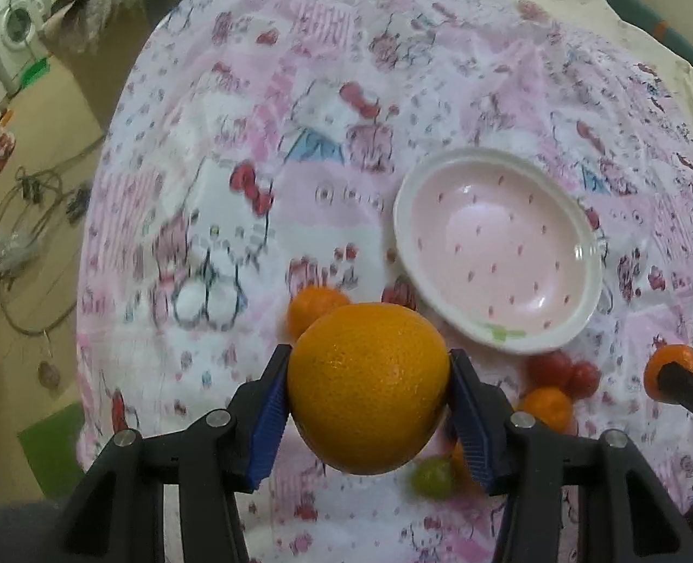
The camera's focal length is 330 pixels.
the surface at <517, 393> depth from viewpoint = 8.7 in
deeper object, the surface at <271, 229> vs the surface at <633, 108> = the surface at <633, 108>
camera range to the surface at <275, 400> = 3.6 in
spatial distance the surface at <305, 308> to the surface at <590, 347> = 9.6 in
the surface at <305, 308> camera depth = 8.1 in
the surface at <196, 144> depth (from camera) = 10.0 in
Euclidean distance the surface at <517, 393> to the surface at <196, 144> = 13.2 in
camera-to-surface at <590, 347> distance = 9.2 in
